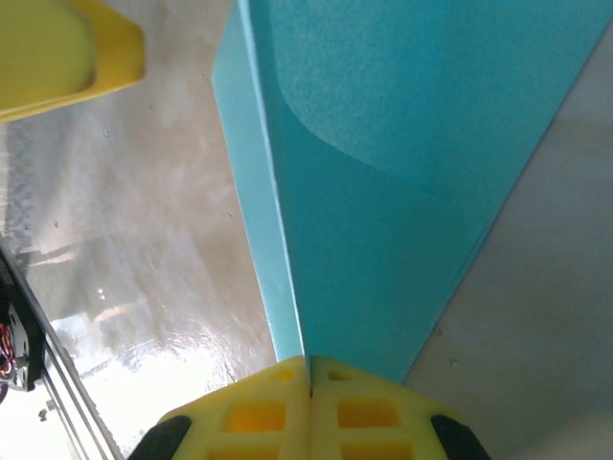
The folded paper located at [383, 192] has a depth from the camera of 9.2 centimetres.
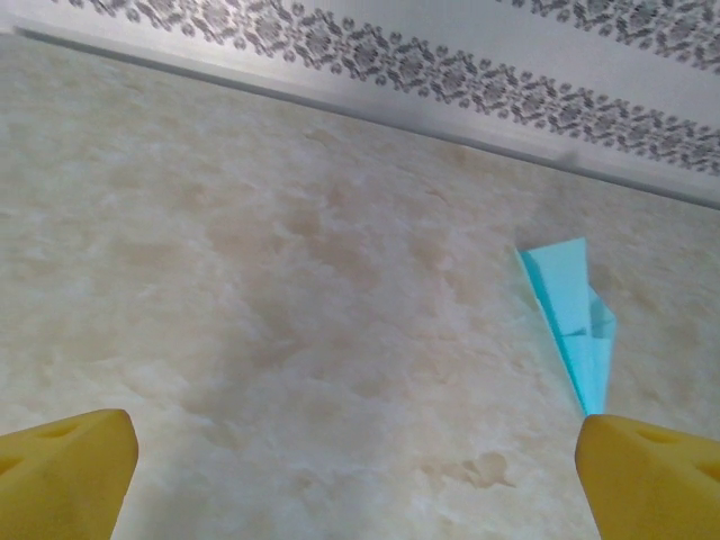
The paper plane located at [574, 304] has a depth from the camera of 43.4 centimetres.
